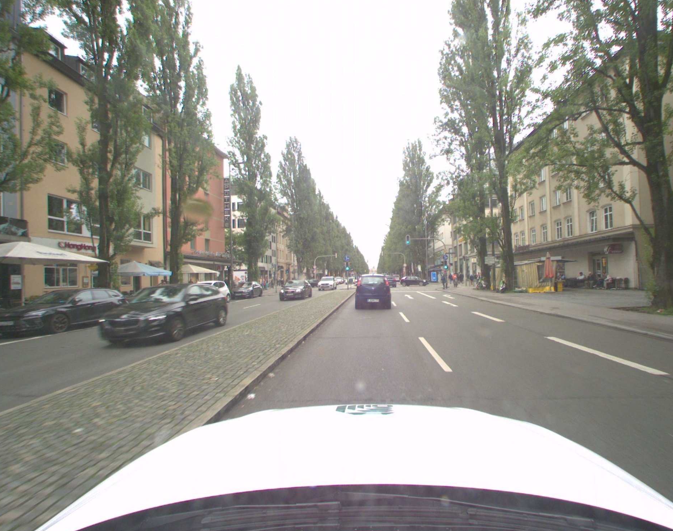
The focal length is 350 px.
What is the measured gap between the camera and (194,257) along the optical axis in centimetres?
3871

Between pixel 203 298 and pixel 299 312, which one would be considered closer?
pixel 203 298

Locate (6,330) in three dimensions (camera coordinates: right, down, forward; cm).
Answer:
(-1017, 201, 1153)

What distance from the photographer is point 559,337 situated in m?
7.77

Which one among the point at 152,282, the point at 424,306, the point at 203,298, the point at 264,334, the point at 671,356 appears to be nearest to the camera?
the point at 671,356

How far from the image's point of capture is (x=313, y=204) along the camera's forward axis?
3062 inches

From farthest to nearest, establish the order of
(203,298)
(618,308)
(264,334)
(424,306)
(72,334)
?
1. (424,306)
2. (618,308)
3. (72,334)
4. (203,298)
5. (264,334)

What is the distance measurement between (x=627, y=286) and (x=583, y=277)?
4.40 metres

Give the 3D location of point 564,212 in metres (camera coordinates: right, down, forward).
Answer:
(20.58, -4.70, 30.15)

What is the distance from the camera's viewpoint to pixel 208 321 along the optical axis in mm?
10789

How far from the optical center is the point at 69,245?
25811 mm

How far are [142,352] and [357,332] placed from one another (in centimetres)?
493

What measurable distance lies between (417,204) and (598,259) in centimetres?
4807

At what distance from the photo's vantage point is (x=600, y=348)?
6.59 metres

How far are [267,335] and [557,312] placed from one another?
35.9 ft

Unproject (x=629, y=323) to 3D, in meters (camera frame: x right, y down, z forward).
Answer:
(8.45, 1.66, 9.47)

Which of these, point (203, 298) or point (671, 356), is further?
point (203, 298)

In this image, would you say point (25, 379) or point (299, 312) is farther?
point (299, 312)

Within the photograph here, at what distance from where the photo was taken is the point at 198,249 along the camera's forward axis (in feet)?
141

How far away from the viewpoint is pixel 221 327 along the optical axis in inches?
451

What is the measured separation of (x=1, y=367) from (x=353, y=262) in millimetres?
33685

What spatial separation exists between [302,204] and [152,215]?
161 feet

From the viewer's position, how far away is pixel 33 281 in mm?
23175
